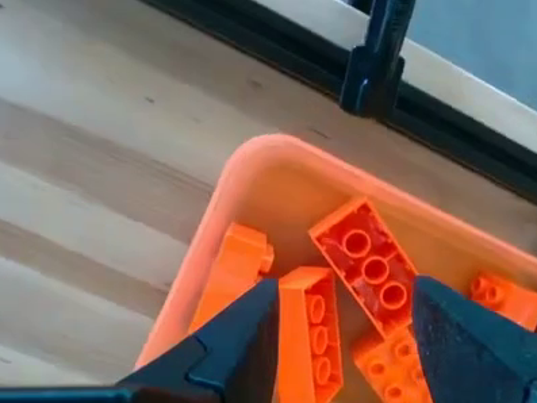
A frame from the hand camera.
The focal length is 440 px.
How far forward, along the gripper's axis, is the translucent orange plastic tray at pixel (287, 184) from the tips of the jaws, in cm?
Approx. 11.9 centimeters
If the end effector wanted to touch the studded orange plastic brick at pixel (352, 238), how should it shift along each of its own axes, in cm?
1.0 centimeters right, 2.7 centimeters down, 9.9 centimeters forward
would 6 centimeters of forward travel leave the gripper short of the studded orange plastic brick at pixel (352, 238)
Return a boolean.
True
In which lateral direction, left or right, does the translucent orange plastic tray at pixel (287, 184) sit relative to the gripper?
Left
